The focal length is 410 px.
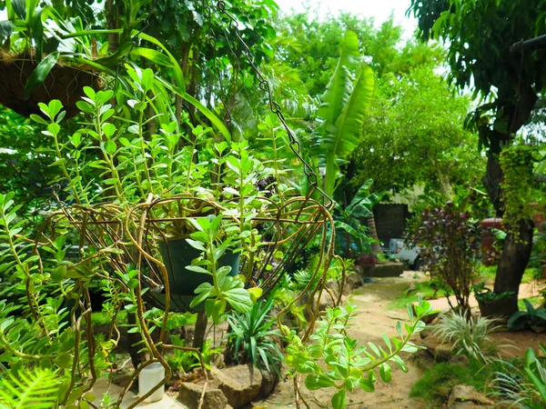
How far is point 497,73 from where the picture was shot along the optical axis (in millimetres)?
3584

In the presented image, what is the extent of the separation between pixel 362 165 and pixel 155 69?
798cm

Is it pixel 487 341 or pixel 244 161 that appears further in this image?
pixel 487 341

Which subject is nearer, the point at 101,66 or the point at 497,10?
the point at 101,66

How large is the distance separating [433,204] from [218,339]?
5867mm

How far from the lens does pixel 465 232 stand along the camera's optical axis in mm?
4340

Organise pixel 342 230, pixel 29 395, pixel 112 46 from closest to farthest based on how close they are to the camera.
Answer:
pixel 29 395 < pixel 112 46 < pixel 342 230

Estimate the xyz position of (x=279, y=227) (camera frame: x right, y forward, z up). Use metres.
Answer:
(0.01, 0.83, -0.05)

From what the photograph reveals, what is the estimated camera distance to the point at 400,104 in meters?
9.26

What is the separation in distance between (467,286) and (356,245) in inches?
173

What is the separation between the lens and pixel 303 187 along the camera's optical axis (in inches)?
131

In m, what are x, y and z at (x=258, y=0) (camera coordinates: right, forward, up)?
(-0.13, 3.63, 1.83)

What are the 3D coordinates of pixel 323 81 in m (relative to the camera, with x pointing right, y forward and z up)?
(1.52, 12.21, 3.71)

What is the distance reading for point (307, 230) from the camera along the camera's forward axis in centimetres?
86

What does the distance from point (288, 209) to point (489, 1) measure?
3.09m

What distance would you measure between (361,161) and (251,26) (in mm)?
6963

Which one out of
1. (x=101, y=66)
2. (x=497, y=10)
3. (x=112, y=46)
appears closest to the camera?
(x=101, y=66)

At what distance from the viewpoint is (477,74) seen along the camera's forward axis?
12.1 ft

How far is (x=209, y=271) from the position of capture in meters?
0.53

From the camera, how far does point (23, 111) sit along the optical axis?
153 cm

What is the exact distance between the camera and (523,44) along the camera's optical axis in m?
2.96

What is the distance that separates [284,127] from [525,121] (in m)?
3.74

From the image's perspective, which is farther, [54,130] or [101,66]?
[101,66]
